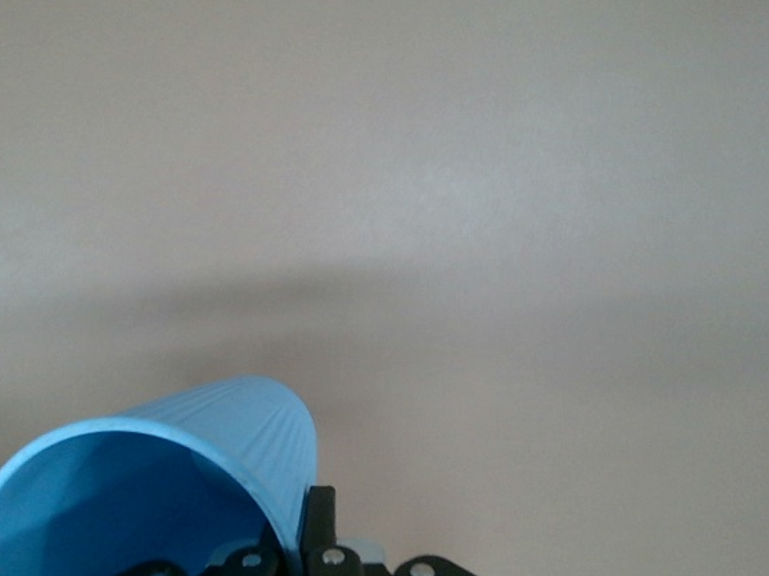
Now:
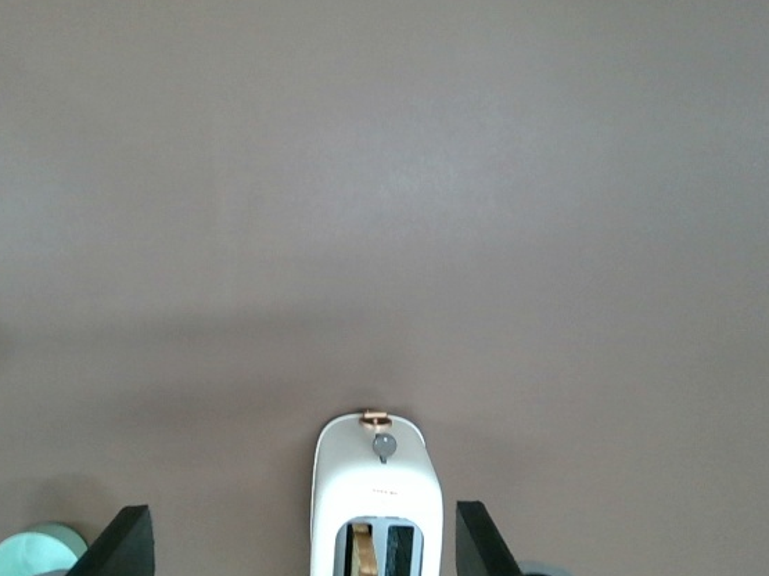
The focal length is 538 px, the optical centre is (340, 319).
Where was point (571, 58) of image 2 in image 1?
[681, 120]
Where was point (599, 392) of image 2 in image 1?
out of view
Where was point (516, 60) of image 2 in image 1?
[596, 127]
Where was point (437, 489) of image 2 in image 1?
out of view
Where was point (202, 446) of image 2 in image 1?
out of view
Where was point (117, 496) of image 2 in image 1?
out of view
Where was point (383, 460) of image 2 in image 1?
out of view
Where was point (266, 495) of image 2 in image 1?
out of view
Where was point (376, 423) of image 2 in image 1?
out of view
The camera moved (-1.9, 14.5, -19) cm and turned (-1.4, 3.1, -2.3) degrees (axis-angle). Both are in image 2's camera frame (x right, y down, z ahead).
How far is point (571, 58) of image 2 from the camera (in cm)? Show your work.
In image 1: (681, 120)
Lens distortion: small
With the camera's turn undone = (681, 120) rotated by (1.4, -3.1, 2.3) degrees = (652, 125)
Parallax in x = 652 - 571 = 81 px
Pixels from centre = 652 - 340 = 312 px
Depth = (focal length * move right - pixels from centre * move ahead) / parallax = (538 * (-1.9) - 312 * (-19)) / 81 = (-1022.2 - (-5928)) / 81 = 4905.8 / 81 = 60.6 cm
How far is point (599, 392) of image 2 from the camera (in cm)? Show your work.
In image 1: out of view, so can't triangulate
Depth by eye ≈ 67.3 cm
